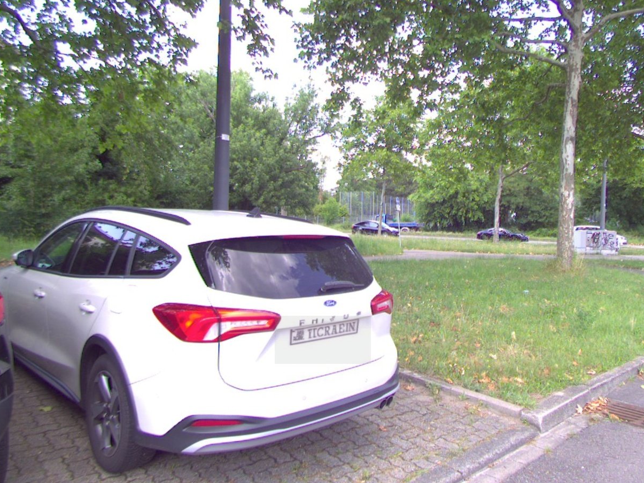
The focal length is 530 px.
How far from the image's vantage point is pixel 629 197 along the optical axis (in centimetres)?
6163

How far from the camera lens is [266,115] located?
27.5 metres

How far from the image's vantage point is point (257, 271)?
296cm

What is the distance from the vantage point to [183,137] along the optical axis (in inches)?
1082

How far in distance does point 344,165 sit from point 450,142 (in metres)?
11.2

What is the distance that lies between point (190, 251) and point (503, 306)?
20.1ft

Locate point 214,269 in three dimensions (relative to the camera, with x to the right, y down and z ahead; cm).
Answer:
(-58, 14, 290)

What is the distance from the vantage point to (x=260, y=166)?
81.5 ft

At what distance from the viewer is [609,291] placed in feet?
31.2

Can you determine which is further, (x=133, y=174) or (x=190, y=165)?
(x=190, y=165)

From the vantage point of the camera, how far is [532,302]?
26.9 feet

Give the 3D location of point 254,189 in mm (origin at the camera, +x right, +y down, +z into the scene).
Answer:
(-3129, -2314, 24743)

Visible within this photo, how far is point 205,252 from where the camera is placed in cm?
292

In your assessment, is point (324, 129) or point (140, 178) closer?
point (140, 178)

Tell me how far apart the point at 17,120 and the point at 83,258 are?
48.3ft

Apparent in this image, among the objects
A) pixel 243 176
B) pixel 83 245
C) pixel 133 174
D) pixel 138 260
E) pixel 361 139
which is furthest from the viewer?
pixel 361 139

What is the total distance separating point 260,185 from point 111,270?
74.7 ft

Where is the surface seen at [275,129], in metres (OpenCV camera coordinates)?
(-2.48, -5.83, 28.54)

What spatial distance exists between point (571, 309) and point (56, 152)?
627 inches

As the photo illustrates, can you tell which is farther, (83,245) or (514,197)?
(514,197)

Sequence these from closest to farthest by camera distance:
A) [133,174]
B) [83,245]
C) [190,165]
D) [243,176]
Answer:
[83,245] → [133,174] → [243,176] → [190,165]

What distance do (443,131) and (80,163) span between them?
2434cm

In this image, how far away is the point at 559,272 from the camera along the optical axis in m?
12.4
